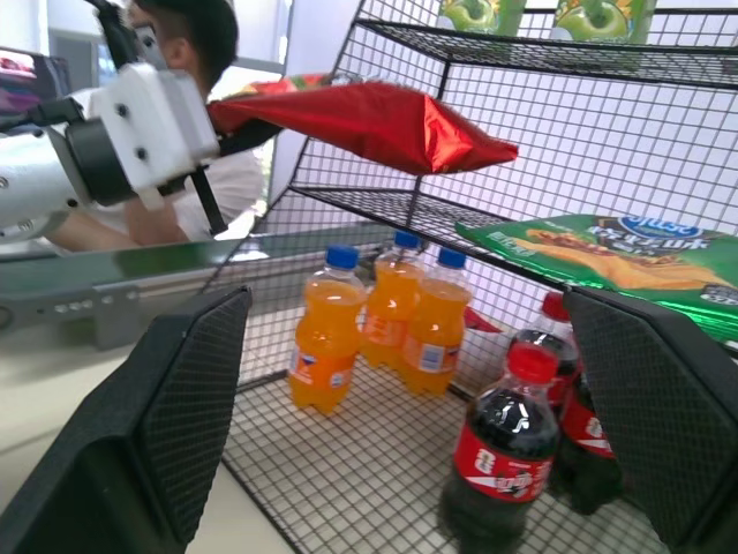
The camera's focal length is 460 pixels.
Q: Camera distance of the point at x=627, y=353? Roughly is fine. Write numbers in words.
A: Eight centimetres
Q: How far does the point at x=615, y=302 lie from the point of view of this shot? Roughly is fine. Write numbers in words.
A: Eight centimetres
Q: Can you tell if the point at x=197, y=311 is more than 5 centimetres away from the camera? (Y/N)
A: Y
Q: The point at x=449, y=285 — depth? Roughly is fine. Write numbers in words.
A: Forty-six centimetres
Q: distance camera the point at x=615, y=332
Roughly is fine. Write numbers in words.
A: Eight centimetres
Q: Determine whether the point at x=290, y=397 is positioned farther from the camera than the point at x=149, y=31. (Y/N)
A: Y
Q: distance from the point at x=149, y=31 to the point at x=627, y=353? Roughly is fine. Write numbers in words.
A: Twenty-five centimetres
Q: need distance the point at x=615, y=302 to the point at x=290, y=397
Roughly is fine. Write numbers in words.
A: Forty centimetres
